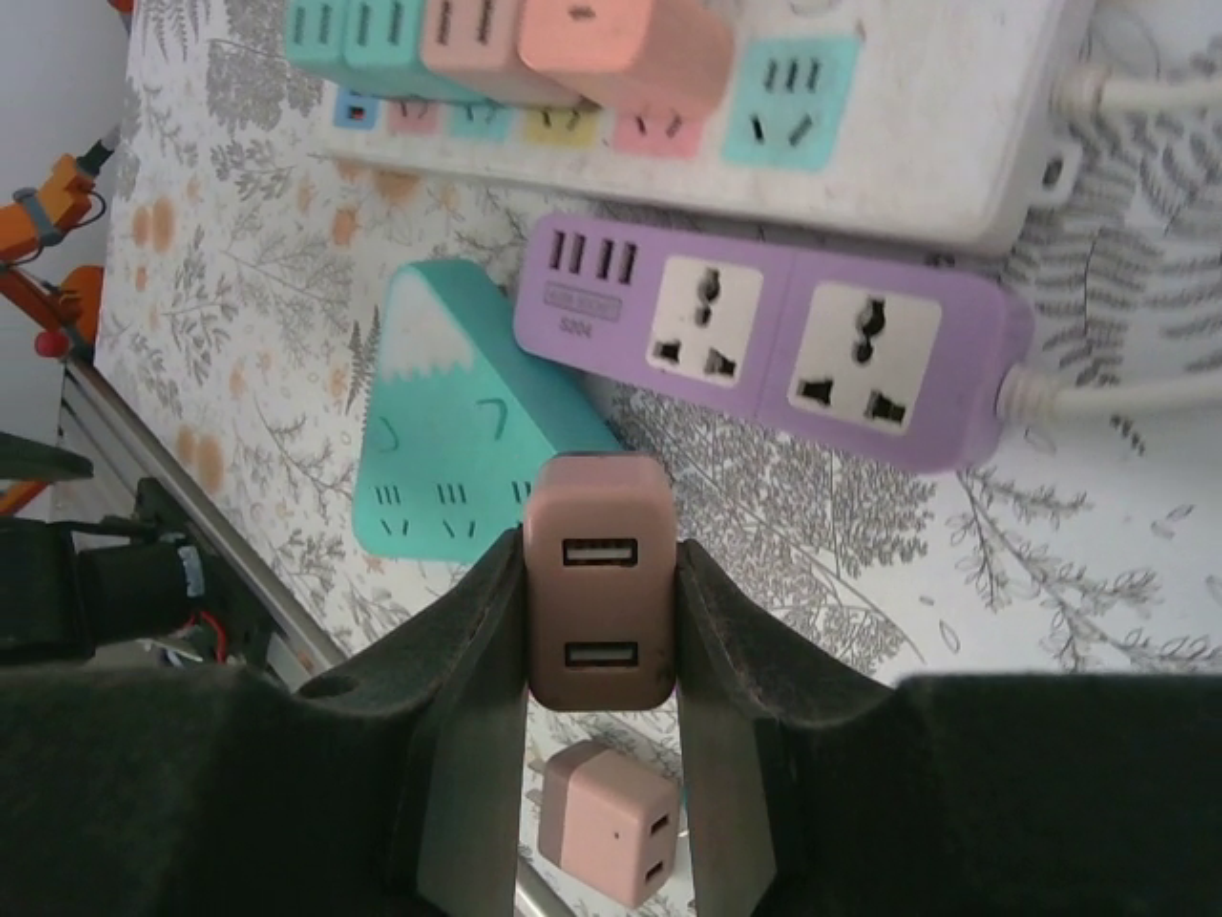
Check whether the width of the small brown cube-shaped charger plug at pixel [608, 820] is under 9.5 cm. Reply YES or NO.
YES
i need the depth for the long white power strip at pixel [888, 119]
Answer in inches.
Roughly 7 in
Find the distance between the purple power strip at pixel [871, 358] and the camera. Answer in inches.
Roughly 7 in
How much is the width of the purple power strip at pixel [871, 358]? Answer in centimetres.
Roughly 5 cm
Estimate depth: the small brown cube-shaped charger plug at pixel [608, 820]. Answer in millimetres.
Roughly 257 mm
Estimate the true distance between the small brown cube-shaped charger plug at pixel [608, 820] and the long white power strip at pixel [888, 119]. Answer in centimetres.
Roughly 23 cm
